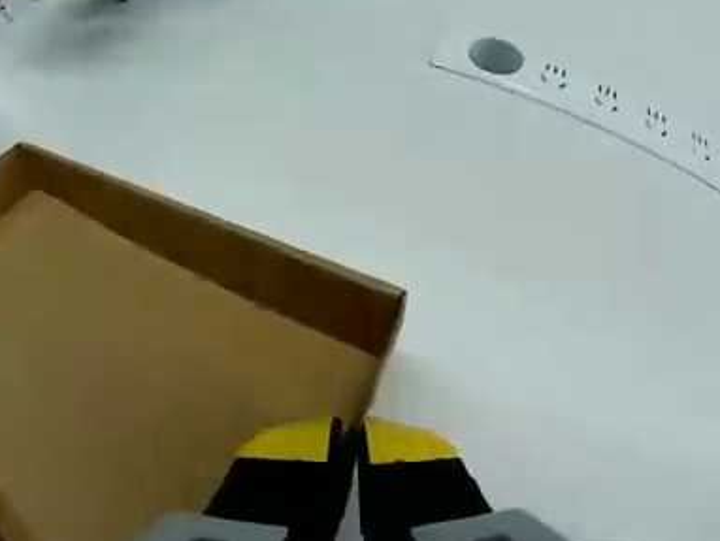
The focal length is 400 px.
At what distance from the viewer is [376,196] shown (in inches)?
8.68

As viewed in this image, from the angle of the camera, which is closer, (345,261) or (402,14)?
(345,261)

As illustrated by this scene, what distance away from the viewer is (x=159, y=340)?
0.578ft

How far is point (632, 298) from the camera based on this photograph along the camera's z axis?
0.181m

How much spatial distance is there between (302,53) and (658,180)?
0.896ft

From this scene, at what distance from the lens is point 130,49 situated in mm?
320

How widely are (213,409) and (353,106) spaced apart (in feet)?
0.654

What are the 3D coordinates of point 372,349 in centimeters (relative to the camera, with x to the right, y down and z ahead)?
(0.5, 3.5, 17.2)

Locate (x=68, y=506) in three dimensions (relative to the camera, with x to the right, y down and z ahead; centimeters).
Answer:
(-14.0, 12.0, 12.9)

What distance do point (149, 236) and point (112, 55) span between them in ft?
0.969

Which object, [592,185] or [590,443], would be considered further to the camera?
[592,185]

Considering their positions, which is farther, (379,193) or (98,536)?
(379,193)

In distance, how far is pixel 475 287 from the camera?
0.197 metres

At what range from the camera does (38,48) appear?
39.3cm

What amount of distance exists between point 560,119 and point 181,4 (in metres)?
0.400

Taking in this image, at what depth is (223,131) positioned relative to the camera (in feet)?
0.835

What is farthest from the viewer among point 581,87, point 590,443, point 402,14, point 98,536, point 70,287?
point 402,14

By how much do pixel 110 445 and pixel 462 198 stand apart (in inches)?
8.84

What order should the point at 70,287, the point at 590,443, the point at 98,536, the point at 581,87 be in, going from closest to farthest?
the point at 98,536
the point at 590,443
the point at 70,287
the point at 581,87

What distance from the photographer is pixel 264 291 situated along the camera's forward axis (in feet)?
0.584

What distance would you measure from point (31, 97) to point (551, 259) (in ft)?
1.902

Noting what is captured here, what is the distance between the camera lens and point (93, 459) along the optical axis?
144mm

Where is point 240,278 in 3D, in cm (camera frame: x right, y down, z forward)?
(-5.6, 0.4, 18.0)
